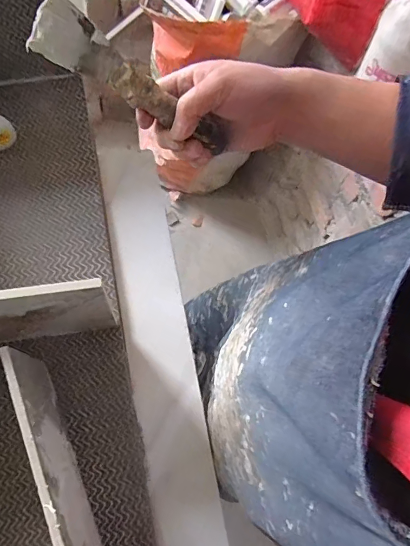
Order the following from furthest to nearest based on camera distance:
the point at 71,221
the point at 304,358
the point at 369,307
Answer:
the point at 71,221 → the point at 304,358 → the point at 369,307

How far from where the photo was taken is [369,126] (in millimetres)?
406

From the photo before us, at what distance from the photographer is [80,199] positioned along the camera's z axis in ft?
1.968

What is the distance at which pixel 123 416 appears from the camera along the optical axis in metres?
0.514

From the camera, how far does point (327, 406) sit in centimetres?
22.5

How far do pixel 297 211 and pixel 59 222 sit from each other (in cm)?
91.9

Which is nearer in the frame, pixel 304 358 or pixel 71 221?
pixel 304 358

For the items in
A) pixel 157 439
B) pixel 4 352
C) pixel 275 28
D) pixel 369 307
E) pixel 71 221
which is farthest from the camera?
pixel 275 28

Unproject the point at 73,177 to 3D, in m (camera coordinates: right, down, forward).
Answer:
(-0.200, -0.140, 0.613)

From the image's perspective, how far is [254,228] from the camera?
157.8cm

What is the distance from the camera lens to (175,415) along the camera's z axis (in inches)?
21.37

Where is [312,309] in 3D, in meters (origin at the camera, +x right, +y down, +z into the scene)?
(0.075, 0.029, 0.303)

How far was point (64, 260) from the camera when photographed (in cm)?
56.5

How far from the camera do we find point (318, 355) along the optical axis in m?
0.247

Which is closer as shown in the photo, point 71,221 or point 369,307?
point 369,307

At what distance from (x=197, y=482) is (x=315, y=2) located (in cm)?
93.0

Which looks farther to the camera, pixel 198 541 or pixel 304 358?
pixel 198 541

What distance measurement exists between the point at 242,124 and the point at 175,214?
3.840 feet

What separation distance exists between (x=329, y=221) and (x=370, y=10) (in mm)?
460

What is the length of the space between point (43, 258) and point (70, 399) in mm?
204

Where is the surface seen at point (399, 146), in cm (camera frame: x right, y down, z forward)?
(17.1, -10.9, 40.5)

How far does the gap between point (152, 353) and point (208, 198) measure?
1091 millimetres

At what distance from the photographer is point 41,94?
0.648 meters
